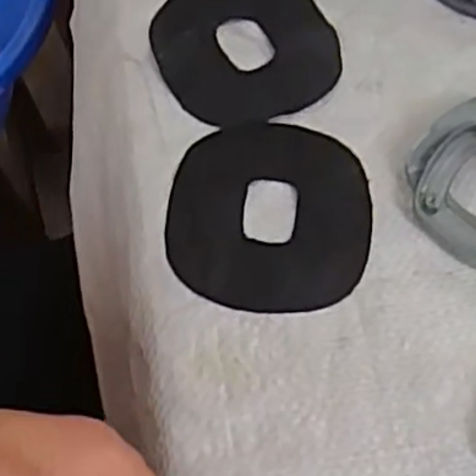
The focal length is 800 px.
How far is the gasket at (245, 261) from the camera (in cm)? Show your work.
Edges: (164, 221), (372, 220)
True size ≈ 8.0 cm
Size in pixels = √((372 − 164)² + (221 − 220)²) = 208 px
Depth = focal length × true size / size in pixels = 800 × 8.0 / 208 = 30.8 cm
